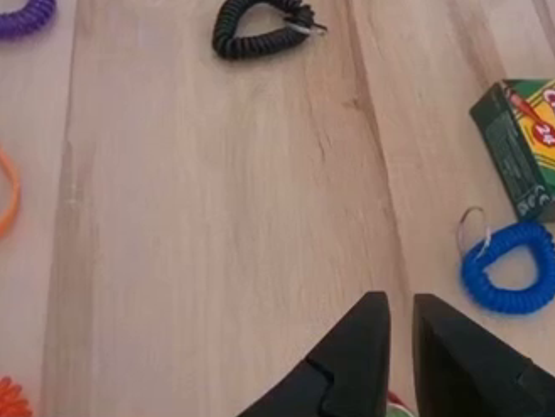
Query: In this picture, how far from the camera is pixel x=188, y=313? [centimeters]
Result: 20.7
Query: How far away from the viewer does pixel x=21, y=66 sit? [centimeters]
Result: 24.1
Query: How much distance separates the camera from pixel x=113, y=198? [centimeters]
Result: 22.2
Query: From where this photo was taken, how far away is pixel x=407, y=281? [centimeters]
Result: 23.2
